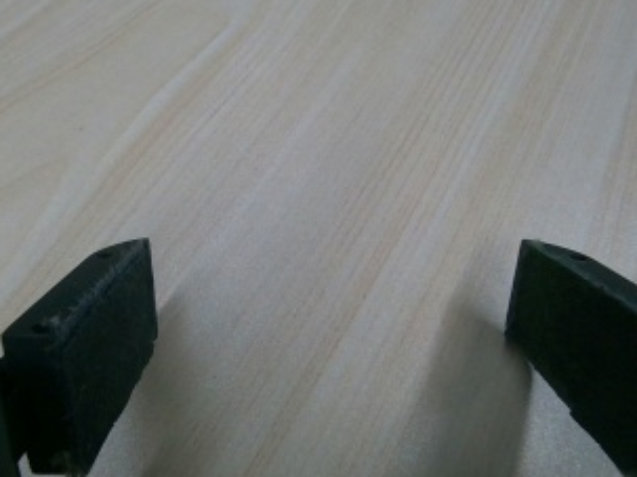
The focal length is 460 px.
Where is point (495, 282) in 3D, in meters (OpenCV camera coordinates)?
(0.042, 0.011, 0.112)

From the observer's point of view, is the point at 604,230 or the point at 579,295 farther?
the point at 604,230

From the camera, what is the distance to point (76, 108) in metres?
0.131

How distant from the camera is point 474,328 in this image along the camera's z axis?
106 mm

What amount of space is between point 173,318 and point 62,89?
0.275 feet

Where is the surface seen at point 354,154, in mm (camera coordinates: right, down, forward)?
(10, -23, 128)

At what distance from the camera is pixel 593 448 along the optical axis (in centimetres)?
9.6

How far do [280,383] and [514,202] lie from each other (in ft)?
0.250

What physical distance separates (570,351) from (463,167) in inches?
2.47

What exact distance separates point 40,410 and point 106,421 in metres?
0.012

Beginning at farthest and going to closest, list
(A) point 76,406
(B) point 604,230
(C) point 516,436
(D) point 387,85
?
(D) point 387,85 > (B) point 604,230 > (C) point 516,436 > (A) point 76,406

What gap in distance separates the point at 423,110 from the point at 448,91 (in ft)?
0.038

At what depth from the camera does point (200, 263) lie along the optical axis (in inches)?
4.32

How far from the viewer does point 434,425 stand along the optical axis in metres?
0.096

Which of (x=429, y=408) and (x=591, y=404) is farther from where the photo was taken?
(x=429, y=408)

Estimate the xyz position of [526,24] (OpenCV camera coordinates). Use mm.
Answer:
(70, -72, 157)

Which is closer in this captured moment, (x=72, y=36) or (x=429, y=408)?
(x=429, y=408)

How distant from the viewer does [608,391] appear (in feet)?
0.232

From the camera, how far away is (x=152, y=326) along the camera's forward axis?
0.316 feet

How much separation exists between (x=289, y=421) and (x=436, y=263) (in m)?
0.051

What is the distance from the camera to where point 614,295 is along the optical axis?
69 mm

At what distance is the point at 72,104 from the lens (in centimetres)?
13.2

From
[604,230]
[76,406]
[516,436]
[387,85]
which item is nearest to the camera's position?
[76,406]
